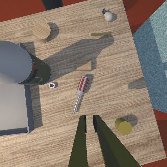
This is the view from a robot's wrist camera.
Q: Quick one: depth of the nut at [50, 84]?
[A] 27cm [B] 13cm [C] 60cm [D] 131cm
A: A
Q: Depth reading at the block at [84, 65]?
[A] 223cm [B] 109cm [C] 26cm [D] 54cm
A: C
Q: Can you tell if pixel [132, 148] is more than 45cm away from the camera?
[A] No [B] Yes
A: A
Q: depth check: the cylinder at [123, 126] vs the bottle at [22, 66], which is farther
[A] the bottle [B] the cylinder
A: B
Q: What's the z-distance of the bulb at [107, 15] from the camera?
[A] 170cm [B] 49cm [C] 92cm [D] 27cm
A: D
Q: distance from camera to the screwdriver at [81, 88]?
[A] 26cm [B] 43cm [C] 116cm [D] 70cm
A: A
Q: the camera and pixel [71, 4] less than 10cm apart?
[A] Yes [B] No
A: B
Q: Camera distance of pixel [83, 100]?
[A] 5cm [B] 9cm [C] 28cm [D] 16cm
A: C
